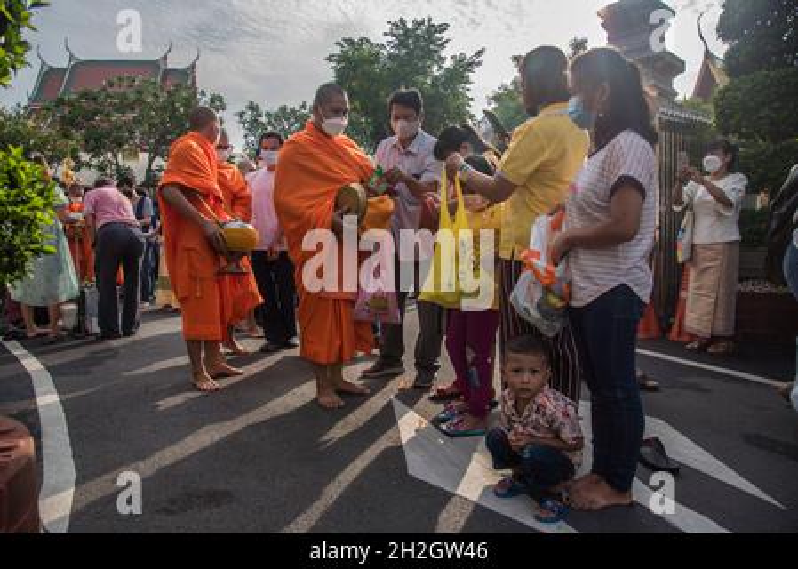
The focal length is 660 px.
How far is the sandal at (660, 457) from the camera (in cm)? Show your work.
Edge pixels: (645, 437), (674, 476)
Physical size: about 23.2 cm
Apparent size = sqrt((674 - 645)^2 + (476 - 437)^2) = 49 px
Distance from the camera = focal length * physical size / apparent size = 660 * 23.2 / 49 = 312.5 cm
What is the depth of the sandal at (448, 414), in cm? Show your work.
Edge pixels: (434, 425), (461, 403)
Physical size: about 20.3 cm
Apparent size = sqrt((461 - 434)^2 + (425 - 403)^2) = 35 px
Distance from the camera = focal length * physical size / apparent size = 660 * 20.3 / 35 = 382.8 cm
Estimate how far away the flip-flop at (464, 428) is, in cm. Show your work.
Edge pixels: (439, 430), (486, 427)
Physical size: about 25.5 cm
Apparent size = sqrt((486 - 439)^2 + (430 - 427)^2) = 47 px
Distance from the camera = focal length * physical size / apparent size = 660 * 25.5 / 47 = 358.1 cm
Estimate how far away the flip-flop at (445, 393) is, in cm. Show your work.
Edge pixels: (429, 399), (459, 389)
Physical size: about 21.0 cm
Apparent size = sqrt((459 - 429)^2 + (399 - 389)^2) = 32 px
Distance from the camera = focal length * physical size / apparent size = 660 * 21.0 / 32 = 433.1 cm
